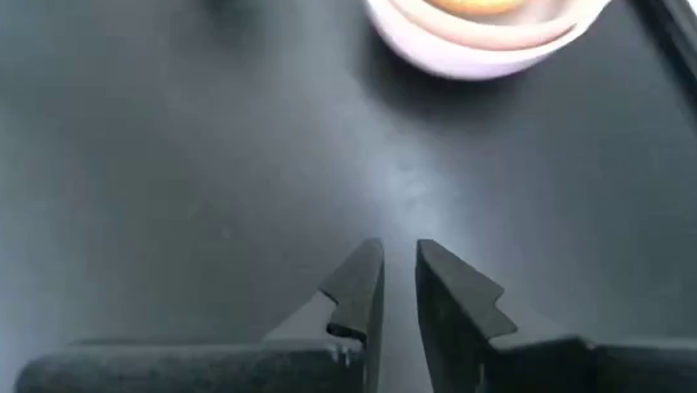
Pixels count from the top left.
The depth of point (673, 144) is 32.3 cm.
Of point (427, 264) and point (273, 58), the more remote from the camera is point (273, 58).
Of point (622, 360) and point (403, 201), the one with the larger depth is point (403, 201).
The Euclidean distance from point (273, 58) to point (427, 264) measures 29.4 cm.
Point (609, 142) has a depth from the camera of 32.3 cm.
